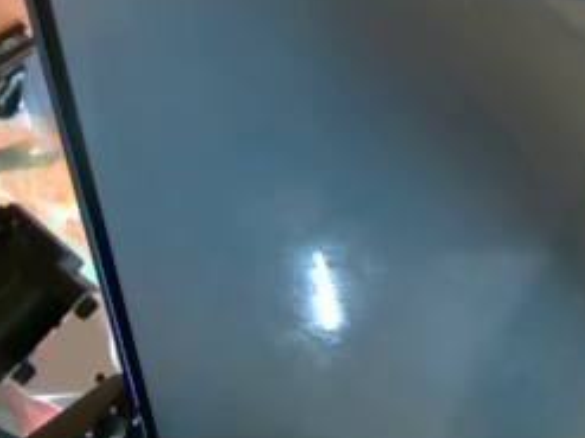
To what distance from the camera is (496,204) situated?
74 mm

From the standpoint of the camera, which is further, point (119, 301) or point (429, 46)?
point (119, 301)

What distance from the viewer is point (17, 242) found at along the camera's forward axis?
456mm

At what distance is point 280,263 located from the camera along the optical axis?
0.081m

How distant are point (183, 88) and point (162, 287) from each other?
23 mm

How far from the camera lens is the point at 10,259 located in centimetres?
45.5

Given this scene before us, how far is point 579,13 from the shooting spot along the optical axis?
62 millimetres

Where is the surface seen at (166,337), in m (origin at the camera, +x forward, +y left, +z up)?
(0.088, 0.013, -0.013)

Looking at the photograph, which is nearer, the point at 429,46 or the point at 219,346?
the point at 429,46

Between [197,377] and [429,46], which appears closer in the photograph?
[429,46]

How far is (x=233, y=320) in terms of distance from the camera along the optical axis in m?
0.086

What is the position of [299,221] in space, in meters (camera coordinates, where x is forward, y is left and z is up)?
(0.079, -0.001, 0.000)

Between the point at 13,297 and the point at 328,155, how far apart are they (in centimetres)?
40.9

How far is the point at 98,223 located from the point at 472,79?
40mm

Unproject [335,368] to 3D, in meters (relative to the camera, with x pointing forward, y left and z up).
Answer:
(0.087, -0.005, -0.016)

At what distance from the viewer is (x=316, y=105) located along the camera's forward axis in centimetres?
7.2

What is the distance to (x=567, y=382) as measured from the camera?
84 mm

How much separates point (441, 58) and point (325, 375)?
0.039m

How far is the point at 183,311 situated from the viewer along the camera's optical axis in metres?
0.086
